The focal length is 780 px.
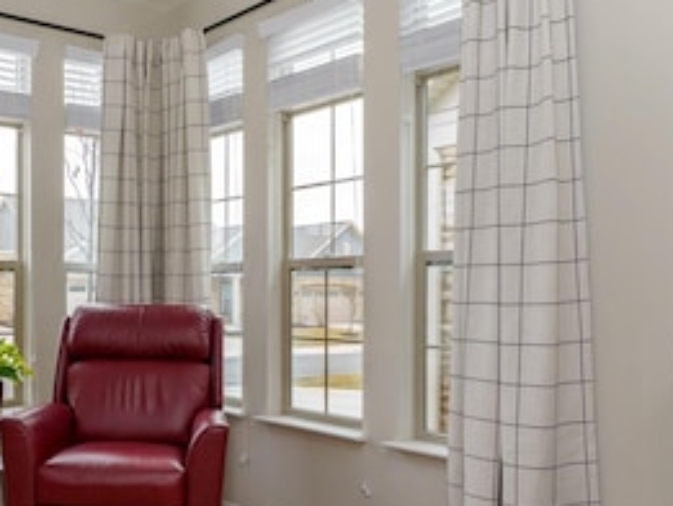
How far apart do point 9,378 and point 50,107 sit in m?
1.46

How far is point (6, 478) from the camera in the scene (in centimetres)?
277

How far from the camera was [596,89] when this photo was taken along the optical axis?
8.95 feet

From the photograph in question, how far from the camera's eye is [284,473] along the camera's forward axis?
3.71m

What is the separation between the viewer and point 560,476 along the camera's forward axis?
2.67m

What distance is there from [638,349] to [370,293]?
1.08m

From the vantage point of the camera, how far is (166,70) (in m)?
4.11

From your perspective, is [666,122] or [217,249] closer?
[666,122]

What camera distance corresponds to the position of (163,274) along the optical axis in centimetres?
411

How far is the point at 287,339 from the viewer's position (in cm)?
386

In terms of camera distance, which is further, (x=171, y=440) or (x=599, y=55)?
(x=171, y=440)

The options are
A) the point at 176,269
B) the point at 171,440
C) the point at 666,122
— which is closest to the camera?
the point at 666,122

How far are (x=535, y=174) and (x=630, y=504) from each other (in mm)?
1063

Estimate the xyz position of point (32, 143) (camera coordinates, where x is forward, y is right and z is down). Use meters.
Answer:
(3.79, -1.56, -0.57)

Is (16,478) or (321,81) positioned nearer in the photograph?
(16,478)

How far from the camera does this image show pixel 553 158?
268cm

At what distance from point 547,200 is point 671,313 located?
0.48 m

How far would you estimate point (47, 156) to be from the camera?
3.84 metres

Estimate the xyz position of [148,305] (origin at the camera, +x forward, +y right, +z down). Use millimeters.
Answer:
(3497, -875, 245)

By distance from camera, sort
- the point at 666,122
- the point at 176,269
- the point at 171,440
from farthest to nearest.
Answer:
the point at 176,269, the point at 171,440, the point at 666,122

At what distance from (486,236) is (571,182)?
309 mm

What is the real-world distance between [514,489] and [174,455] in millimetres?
1219

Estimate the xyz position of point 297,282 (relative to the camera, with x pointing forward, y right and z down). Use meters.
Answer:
(3.82, -0.21, 0.15)
